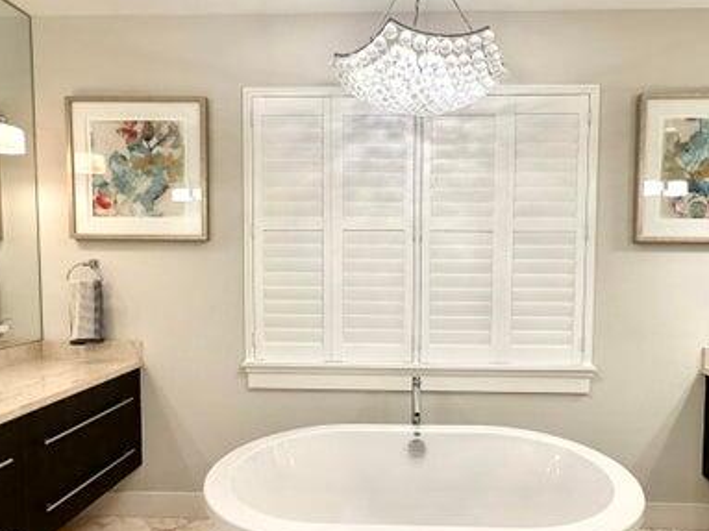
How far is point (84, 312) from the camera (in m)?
2.502
